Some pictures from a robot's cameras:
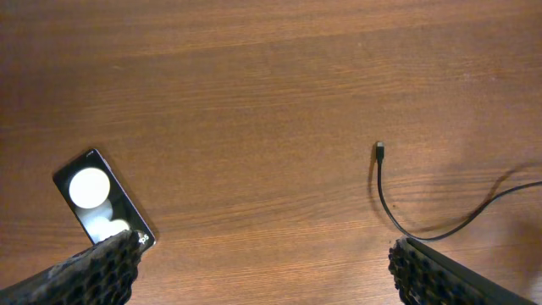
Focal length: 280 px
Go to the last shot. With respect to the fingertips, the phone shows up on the left side of the frame.
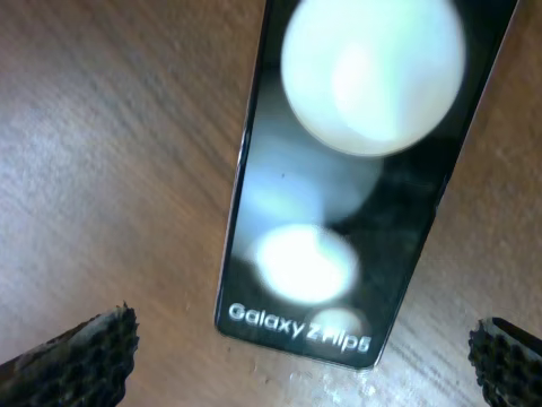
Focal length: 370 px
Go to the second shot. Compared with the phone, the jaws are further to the left in the image.
